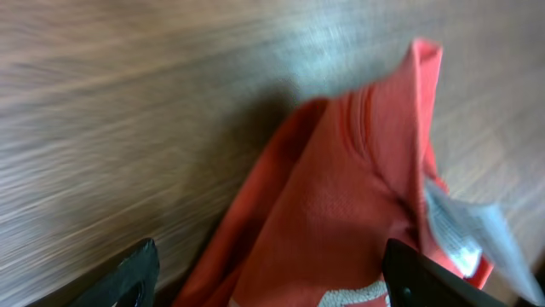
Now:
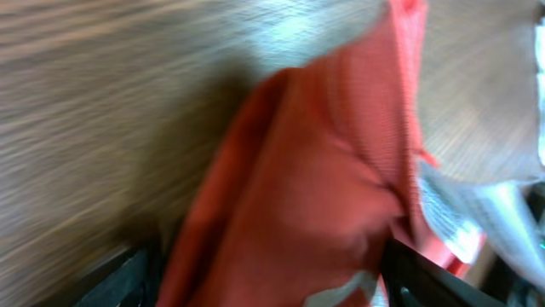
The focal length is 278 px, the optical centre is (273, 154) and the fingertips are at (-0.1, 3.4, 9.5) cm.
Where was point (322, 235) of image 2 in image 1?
[341, 237]
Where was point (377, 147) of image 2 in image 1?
[392, 168]
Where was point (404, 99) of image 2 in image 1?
[416, 132]
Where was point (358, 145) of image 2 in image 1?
[376, 165]
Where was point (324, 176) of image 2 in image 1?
[345, 187]
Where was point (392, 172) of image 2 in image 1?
[404, 190]
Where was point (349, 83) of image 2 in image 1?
[371, 115]
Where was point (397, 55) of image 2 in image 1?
[413, 95]
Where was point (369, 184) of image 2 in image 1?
[384, 198]
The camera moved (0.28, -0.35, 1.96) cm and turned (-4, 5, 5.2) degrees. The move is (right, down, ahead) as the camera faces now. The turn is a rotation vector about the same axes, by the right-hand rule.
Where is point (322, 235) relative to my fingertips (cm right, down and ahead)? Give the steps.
Match in image 1: (341, 237)
Lens distortion: small
Without the rotation = (341, 237) rotated by (4, -5, -5.2) degrees = (321, 210)
Disparity in y = 210 - 235 = -25 px
Pixels from centre = 210 - 154 = 56 px
Depth = (focal length * move down - pixels from centre * move ahead) / disparity = (278 * (-0.35) - 56 * 1.96) / (-25) = (-97.3 - 109.76) / (-25) = -207.06 / (-25) = 8.3 cm
Right of the camera = (x - centre x) * depth / focal length = (322 - 273) * 8.3 / 278 = 1.5 cm
Down from the camera = (y - centre y) * depth / focal length = (235 - 154) * 8.3 / 278 = 2.4 cm
Offset = (right, down, depth) - fingertips = (1.5, 2.4, 8.3) - (-0.1, 3.4, 9.5) = (1.6, -1.0, -1.2) cm
Between the fingers? maybe
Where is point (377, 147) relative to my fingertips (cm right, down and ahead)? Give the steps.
Match in image 1: (392, 168)
Lens distortion: small
Without the rotation = (392, 168) rotated by (4, -5, -5.2) degrees = (364, 139)
Disparity in x = 364 - 377 = -13 px
Pixels from centre = 364 - 273 = 91 px
Depth = (focal length * move right - pixels from centre * move ahead) / disparity = (278 * 0.28 - 91 * 1.96) / (-13) = (77.84 - 178.36) / (-13) = -100.52 / (-13) = 7.7 cm
Right of the camera = (x - centre x) * depth / focal length = (377 - 273) * 7.7 / 278 = 2.9 cm
Down from the camera = (y - centre y) * depth / focal length = (147 - 154) * 7.7 / 278 = -0.2 cm
Offset = (right, down, depth) - fingertips = (2.9, -0.2, 7.7) - (-0.1, 3.4, 9.5) = (3.0, -3.6, -1.8) cm
Between the fingers? no
